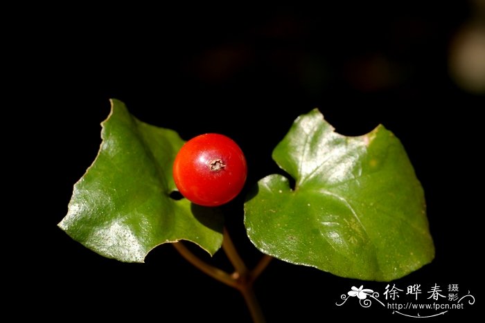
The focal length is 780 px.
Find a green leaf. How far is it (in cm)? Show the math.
Position in the image: (341, 205)
Opposite edges: (265, 177), (431, 239)
Size in the image = sqrt((431 - 265)^2 + (239 - 177)^2) = 177 px
Physical size ≈ 2.0 cm
Depth = focal length * physical size / size in the image = 780 * 2.0 / 177 = 8.8 cm
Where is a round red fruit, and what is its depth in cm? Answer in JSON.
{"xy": [210, 169], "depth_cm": 7.9}
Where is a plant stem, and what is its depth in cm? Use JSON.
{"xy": [205, 265], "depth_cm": 9.1}
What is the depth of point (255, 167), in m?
0.119
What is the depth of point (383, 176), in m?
0.087
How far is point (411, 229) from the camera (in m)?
0.086
